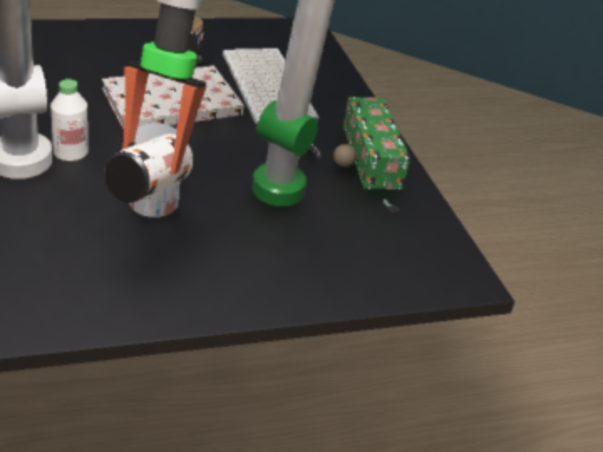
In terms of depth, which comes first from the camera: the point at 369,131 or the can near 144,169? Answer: The can near 144,169.
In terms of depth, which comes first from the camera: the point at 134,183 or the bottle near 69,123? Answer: The point at 134,183.
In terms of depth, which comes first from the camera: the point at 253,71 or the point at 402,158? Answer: The point at 402,158.
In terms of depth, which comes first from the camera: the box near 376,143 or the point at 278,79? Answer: The box near 376,143.
